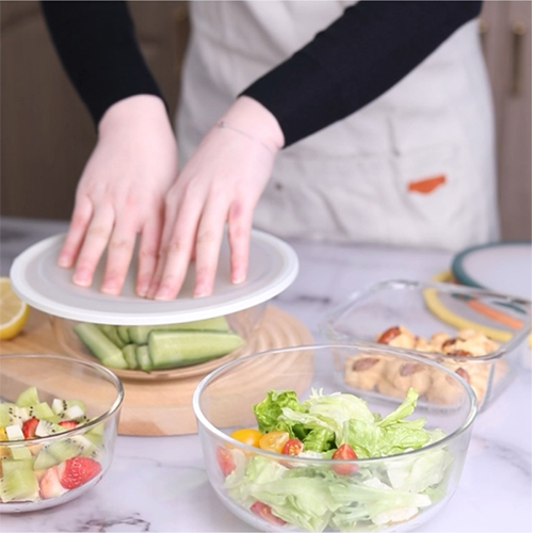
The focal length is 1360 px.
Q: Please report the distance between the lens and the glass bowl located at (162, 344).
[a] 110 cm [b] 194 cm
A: [a]
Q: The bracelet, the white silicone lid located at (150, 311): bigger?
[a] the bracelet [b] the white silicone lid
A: [b]
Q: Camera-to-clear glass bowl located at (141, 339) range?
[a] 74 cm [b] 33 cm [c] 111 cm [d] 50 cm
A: [c]
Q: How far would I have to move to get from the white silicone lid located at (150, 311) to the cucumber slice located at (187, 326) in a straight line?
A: 3 cm
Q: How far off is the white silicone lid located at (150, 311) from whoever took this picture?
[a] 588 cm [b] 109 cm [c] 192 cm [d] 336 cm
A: [b]
